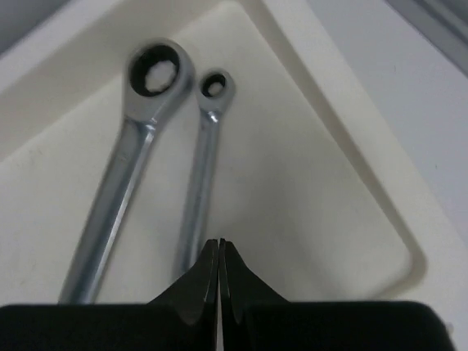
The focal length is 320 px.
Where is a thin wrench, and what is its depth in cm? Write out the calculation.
Position in the image: (203, 164)
Opposite edges: (177, 274), (220, 69)
Size in pixels = √((220 - 177)² + (274 - 69)²) = 209 px
Physical size ≈ 10.3 cm
Distance from the camera = focal length × physical size / size in pixels = 320 × 10.3 / 209 = 15.8 cm
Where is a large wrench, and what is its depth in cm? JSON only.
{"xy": [125, 172], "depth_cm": 16.4}
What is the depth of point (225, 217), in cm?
15.4
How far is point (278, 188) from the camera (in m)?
0.150
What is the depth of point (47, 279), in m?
0.175
